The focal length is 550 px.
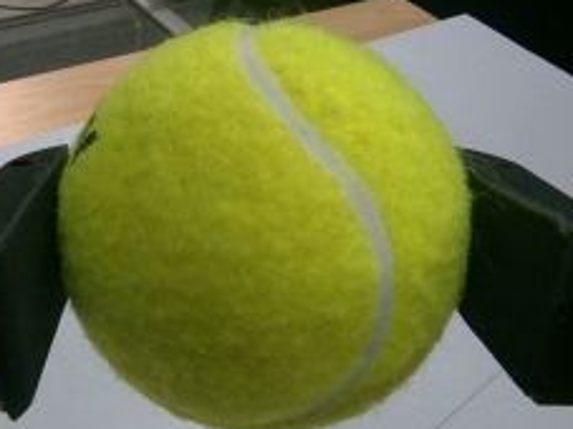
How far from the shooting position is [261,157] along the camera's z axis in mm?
74

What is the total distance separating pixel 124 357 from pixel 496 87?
0.560 m

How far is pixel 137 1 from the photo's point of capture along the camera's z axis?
1994 millimetres

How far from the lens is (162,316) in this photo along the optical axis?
3.04 inches

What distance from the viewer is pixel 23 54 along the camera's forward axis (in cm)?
164.6

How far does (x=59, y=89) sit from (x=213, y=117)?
0.423m

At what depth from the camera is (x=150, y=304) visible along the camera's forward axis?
78mm

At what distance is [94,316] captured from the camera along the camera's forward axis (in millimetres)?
85

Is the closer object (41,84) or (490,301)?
(490,301)

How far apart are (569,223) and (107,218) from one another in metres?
0.068

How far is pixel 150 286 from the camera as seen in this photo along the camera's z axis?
0.253 feet

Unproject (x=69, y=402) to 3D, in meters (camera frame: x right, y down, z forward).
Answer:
(-0.103, 0.089, 0.245)

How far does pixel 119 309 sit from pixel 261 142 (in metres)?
0.033

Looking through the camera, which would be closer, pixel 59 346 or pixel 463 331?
pixel 59 346

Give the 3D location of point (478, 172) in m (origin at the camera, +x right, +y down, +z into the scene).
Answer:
(0.033, -0.007, 0.102)

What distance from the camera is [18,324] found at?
7.6 centimetres

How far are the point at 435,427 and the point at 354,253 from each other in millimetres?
245

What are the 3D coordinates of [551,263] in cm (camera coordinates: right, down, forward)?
(3.8, 0.7, 8.5)

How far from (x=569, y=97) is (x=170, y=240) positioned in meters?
0.606

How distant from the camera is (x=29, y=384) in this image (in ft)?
0.261

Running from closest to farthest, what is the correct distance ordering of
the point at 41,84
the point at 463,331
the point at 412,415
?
the point at 412,415
the point at 463,331
the point at 41,84

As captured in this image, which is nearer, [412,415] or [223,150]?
[223,150]

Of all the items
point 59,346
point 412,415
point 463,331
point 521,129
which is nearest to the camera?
point 59,346
